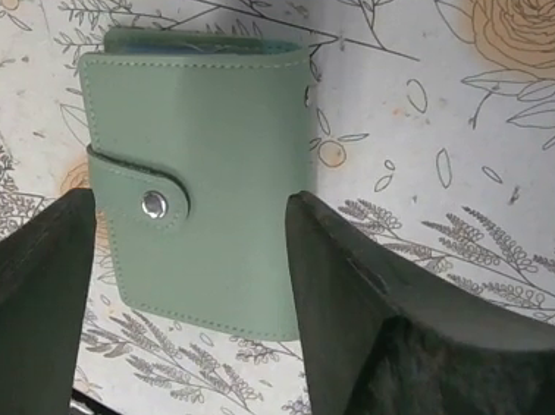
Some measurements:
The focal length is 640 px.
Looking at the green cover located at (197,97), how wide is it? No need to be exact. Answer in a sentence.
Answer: The breadth of the green cover located at (197,97) is about 78 millimetres.
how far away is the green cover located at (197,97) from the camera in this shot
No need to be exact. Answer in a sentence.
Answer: The depth at the green cover located at (197,97) is 202 millimetres.
